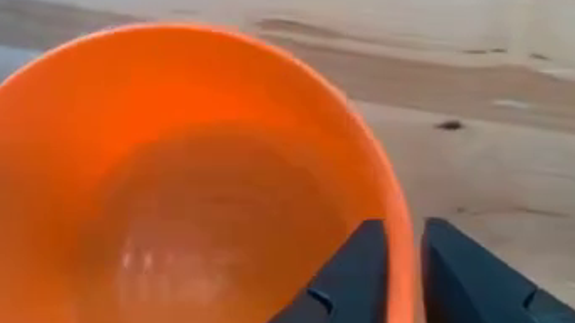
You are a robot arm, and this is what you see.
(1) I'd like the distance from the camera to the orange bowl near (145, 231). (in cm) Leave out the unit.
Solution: 15.6
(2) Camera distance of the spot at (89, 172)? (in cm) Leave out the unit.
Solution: 15.0
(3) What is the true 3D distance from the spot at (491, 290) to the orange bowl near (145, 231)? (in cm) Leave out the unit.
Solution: 10.6
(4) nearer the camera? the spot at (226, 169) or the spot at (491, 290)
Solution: spot at (491, 290)
